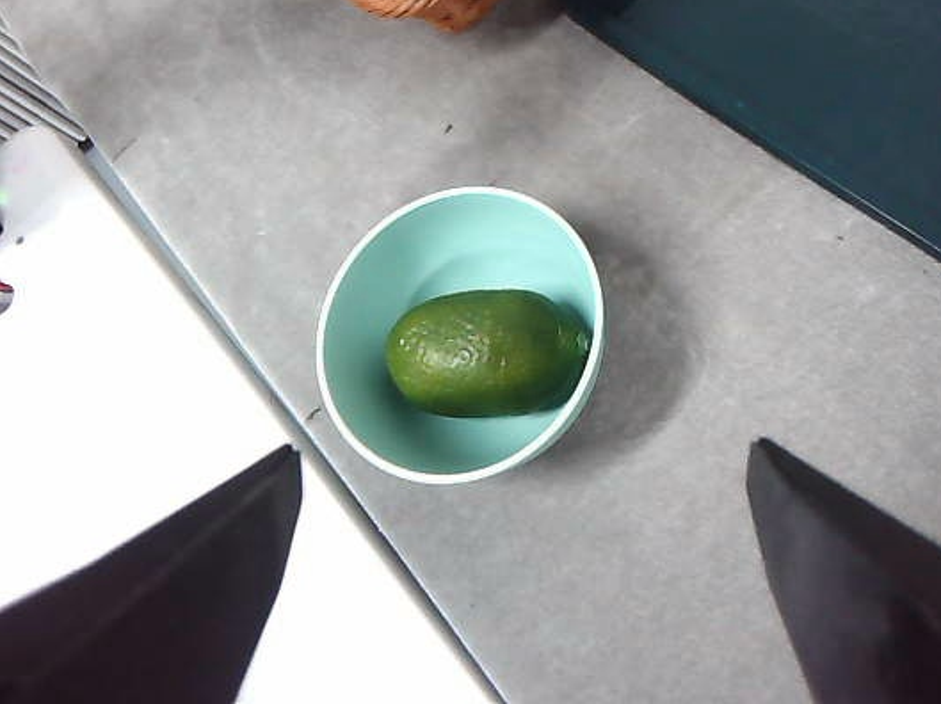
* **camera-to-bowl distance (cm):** 32.8
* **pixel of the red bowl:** Not in this picture
